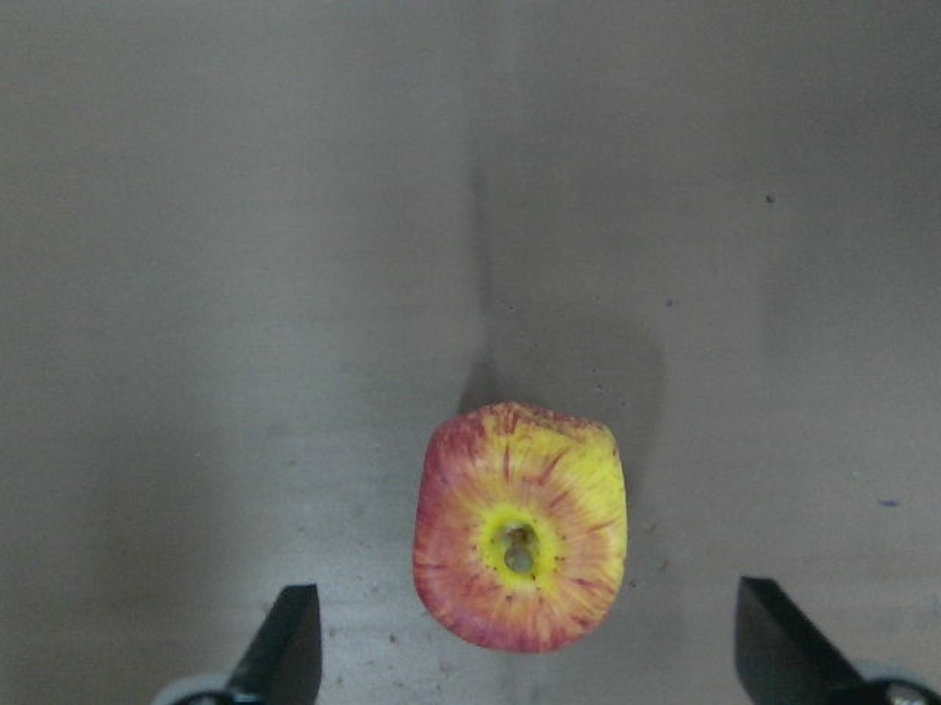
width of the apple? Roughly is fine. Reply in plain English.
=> The span of the apple from edge to edge is 55 millimeters.
